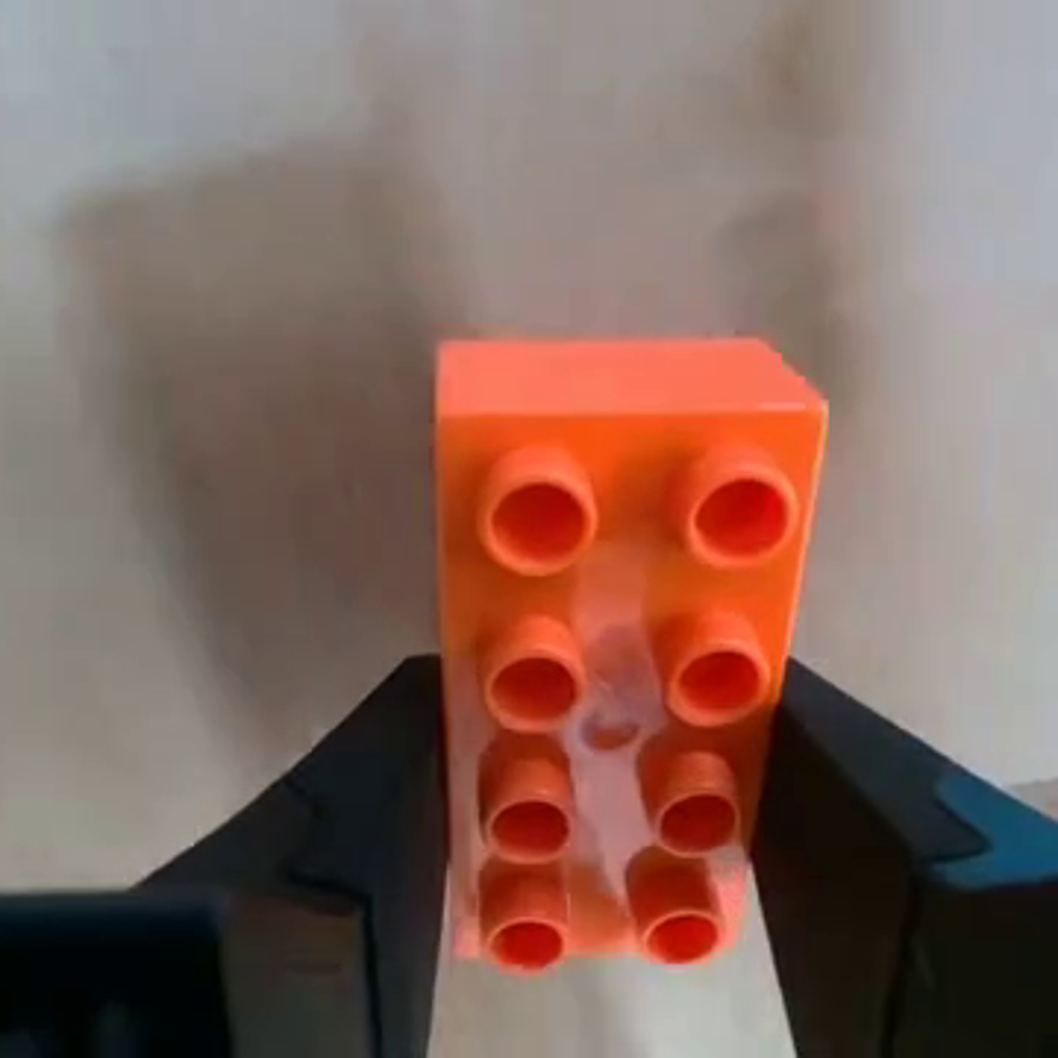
Prompt: Work out how long the orange eight-stud block is. Use cm.
Response: 6.2

Prompt: Does the orange eight-stud block measure wider than 6.8 centimetres across?
Response: nope

